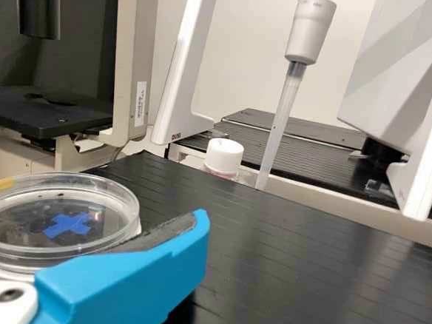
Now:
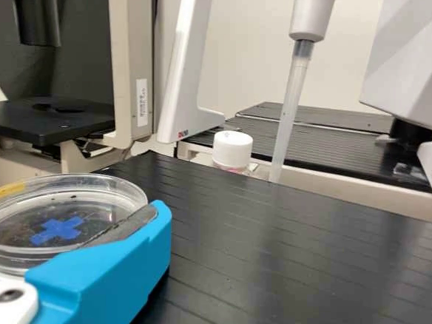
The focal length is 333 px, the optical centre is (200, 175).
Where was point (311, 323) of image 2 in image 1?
[297, 316]
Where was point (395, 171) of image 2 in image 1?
[367, 187]
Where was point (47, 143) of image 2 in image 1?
[46, 136]
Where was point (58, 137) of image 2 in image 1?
[57, 132]
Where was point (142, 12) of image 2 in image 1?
[148, 19]
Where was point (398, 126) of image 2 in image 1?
[369, 144]
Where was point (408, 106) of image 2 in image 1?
[382, 128]
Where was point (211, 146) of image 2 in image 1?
[204, 151]
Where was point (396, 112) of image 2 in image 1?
[371, 133]
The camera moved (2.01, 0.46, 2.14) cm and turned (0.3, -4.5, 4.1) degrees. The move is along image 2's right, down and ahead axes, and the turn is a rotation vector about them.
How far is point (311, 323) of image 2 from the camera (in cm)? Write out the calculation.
Same point in image 1: (297, 316)
Lens distortion: small
Corrected for the turn = (297, 316) rotated by (-0.3, 4.5, -4.1) degrees = (337, 314)
Shift in x = 337 - 311 = 26 px
Pixels from centre = 337 - 200 = 137 px
Depth = (focal length * move right - pixels from centre * move ahead) / shift = (333 * 2.01 - 137 * 2.14) / 26 = (669.33 - 293.18) / 26 = 376.15 / 26 = 14.5 cm
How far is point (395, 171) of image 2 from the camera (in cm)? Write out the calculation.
Same point in image 1: (367, 187)
Lens distortion: small
Corrected for the turn = (367, 187) rotated by (-0.3, 4.5, -4.1) degrees = (402, 176)
Shift in x = 402 - 395 = 7 px, too small to triangulate
Depth by eye: about 36.8 cm
